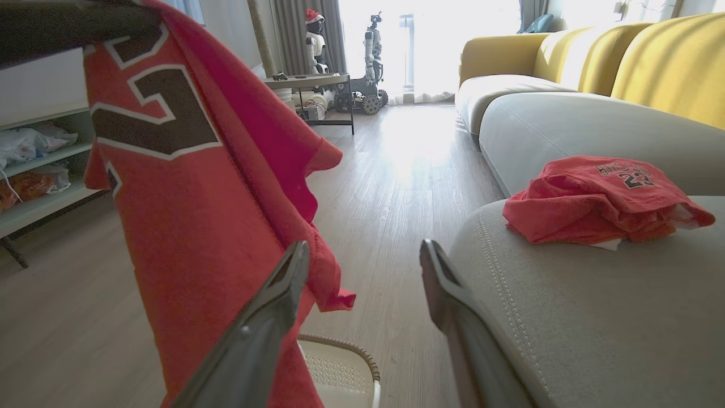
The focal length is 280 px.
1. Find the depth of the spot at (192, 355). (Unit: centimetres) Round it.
approximately 12 cm
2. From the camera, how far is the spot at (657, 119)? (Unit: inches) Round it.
approximately 31 in
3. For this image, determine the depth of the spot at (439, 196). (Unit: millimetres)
approximately 1268 mm
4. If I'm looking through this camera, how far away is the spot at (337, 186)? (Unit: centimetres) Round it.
approximately 146 cm
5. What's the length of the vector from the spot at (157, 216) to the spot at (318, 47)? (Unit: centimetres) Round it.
approximately 332 cm
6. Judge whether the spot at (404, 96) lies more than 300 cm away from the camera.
yep
